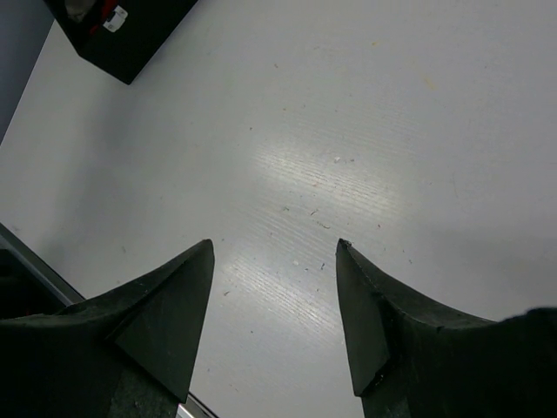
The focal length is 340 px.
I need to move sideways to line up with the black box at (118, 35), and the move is 20.5 cm to the left.
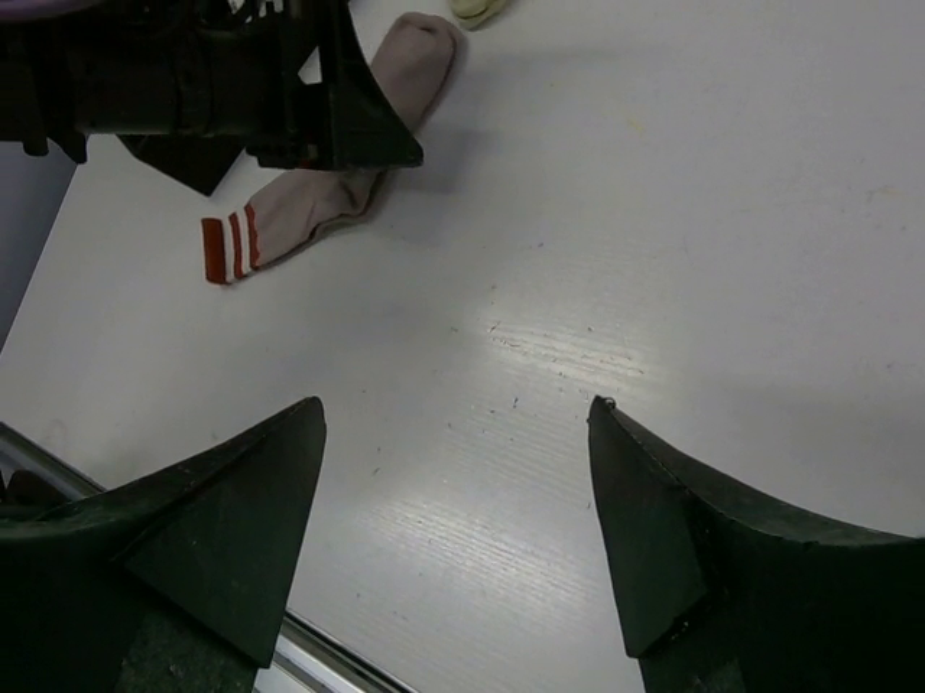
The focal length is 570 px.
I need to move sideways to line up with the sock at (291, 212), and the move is 14.9 cm to the left.
